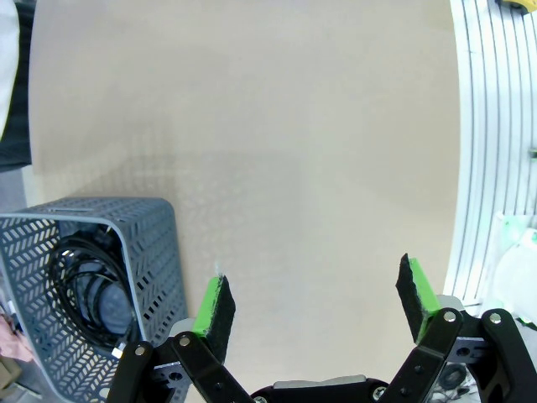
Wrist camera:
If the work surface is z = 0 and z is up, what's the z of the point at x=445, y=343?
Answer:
26.8 centimetres
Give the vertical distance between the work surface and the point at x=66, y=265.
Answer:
2.0 centimetres
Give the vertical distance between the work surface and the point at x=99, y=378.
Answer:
5.7 centimetres
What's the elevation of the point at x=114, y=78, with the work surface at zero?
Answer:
0.0 centimetres
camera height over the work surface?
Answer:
33.4 centimetres
